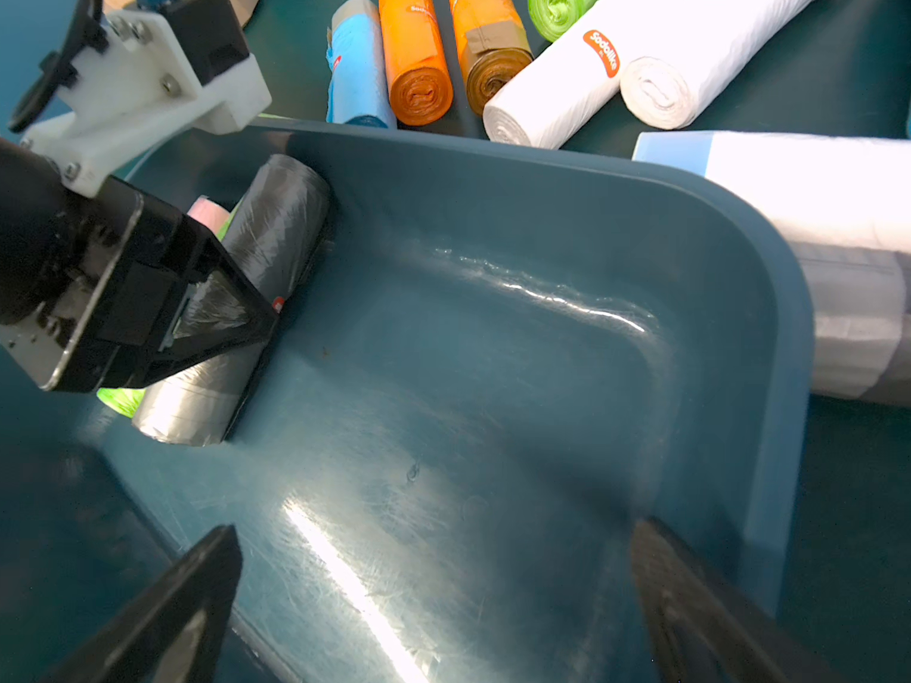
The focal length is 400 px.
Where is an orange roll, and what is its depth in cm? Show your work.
Pixel: (414, 47)
Edge pixels: (385, 57), (443, 50)
Apparent size = sqrt((443 - 385)^2 + (57 - 50)^2) = 58 px
Real size: about 4.3 cm
Distance = focal length * real size / apparent size = 400 * 4.3 / 58 = 29.7 cm
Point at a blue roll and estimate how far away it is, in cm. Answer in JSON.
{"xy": [358, 86], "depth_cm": 28.9}
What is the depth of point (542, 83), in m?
0.222
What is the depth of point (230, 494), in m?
0.221
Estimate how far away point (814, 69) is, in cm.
21.2
